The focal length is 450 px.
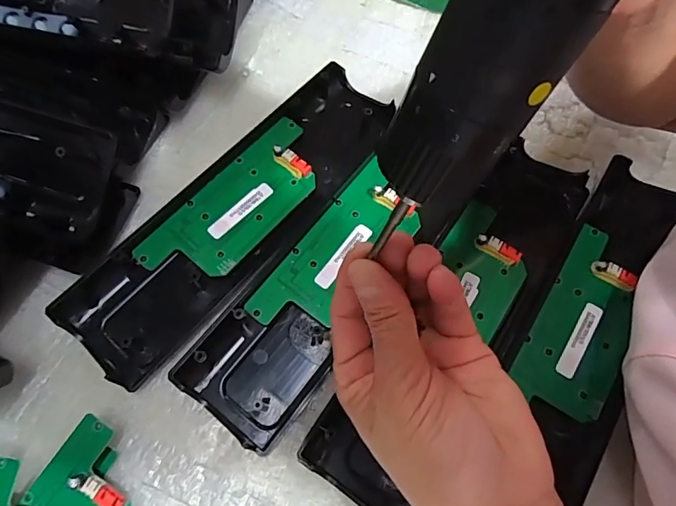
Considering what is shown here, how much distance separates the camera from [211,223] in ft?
0.934

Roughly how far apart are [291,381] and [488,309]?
126 mm

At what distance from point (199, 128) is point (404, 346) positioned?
23.6 cm

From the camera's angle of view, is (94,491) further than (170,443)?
No

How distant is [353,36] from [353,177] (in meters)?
0.138

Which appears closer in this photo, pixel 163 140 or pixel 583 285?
pixel 583 285

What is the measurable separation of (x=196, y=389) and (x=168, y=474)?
4.5 cm

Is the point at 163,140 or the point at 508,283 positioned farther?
the point at 163,140

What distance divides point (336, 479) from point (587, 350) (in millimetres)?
163

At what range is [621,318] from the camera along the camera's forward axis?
269 millimetres

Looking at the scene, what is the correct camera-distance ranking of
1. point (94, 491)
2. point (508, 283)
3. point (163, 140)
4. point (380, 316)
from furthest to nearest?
point (163, 140)
point (508, 283)
point (94, 491)
point (380, 316)

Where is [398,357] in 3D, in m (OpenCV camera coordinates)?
(0.023, 0.040, 0.170)

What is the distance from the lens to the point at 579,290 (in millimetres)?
276

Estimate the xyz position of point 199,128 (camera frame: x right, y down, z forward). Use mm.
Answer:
(-101, -91, 324)

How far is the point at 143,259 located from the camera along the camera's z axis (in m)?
0.275

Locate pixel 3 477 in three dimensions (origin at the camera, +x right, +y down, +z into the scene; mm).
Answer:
(-166, 112, 221)

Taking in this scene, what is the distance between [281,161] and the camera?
30.0cm

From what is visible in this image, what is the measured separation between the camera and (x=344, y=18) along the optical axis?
36.6 cm

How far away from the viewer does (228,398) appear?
0.830 ft

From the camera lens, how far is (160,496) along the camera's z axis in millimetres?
237

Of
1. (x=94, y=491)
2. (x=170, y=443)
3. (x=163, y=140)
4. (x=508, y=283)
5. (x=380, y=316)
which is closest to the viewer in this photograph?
(x=380, y=316)

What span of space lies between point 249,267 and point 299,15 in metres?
0.221

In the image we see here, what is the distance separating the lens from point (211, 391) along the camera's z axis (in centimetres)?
25.3
